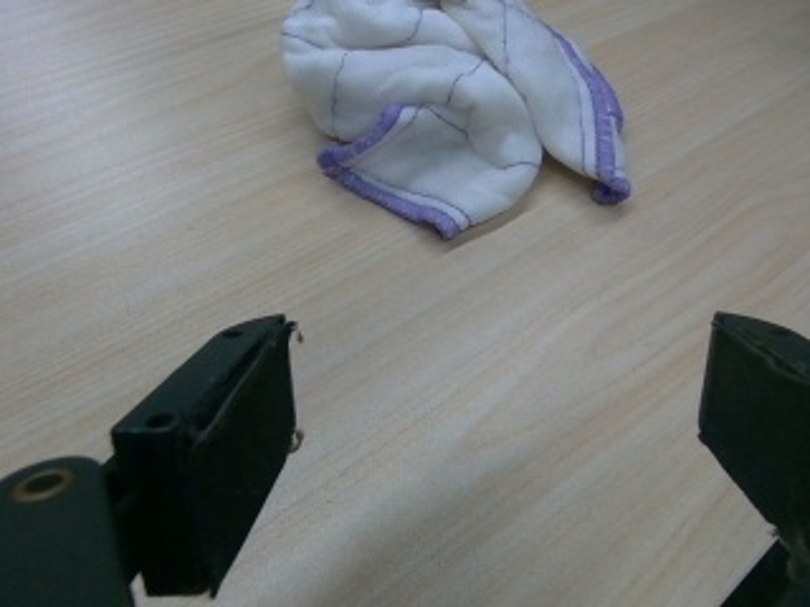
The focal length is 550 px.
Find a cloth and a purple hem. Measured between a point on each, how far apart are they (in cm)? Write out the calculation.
Cloth: pixel (446, 84), depth ≈ 18.3 cm
Purple hem: pixel (337, 155), depth ≈ 19.6 cm
Offset in the image plane ≈ 4.4 cm
Depth offset = 19.6 − 18.3 = 1.3 cm
Total distance = √(offset in the image plane² + depth offset²) = √(4.4² + 1.3²) = 4.6 cm
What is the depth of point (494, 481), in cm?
14.1
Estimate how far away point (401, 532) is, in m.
0.13
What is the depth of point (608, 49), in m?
0.28
